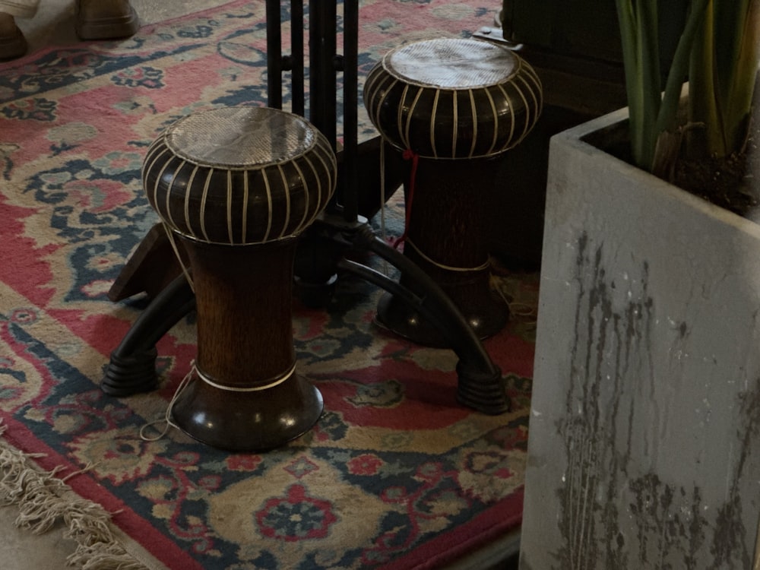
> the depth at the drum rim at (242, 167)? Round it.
2.2 meters
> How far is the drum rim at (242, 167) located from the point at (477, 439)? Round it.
0.5 meters
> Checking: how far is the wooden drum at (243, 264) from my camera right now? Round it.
2.2 meters
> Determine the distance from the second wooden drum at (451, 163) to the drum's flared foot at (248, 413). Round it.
0.5 meters
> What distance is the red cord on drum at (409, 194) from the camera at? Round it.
2.5 meters
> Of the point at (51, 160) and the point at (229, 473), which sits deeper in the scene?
the point at (51, 160)
